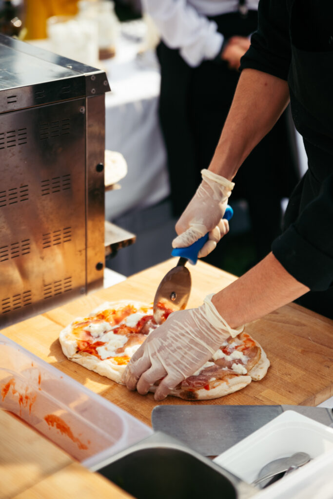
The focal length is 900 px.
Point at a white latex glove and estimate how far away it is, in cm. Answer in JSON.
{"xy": [177, 349], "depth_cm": 133.3}
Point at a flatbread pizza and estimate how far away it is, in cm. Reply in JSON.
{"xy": [130, 332], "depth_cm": 149.7}
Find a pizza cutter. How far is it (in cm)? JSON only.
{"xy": [179, 278], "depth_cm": 150.4}
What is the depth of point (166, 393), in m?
1.355
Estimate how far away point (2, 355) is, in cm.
121.7
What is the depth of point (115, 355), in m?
1.446
